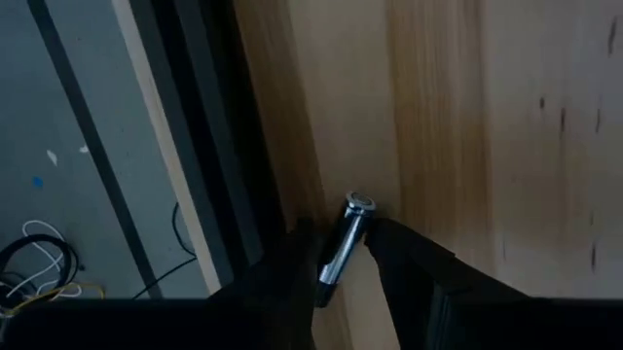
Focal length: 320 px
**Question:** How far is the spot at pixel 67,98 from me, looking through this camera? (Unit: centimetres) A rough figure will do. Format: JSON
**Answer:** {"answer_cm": 116}

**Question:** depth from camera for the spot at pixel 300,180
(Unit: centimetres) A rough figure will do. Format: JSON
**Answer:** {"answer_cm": 10}

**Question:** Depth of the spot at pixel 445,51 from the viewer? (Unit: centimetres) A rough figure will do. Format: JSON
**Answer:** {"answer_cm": 8}

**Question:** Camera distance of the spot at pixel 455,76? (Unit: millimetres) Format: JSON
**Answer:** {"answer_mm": 82}

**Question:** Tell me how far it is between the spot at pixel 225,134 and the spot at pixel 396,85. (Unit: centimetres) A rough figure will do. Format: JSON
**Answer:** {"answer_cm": 5}

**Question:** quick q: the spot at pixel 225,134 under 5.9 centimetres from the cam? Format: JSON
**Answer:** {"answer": false}

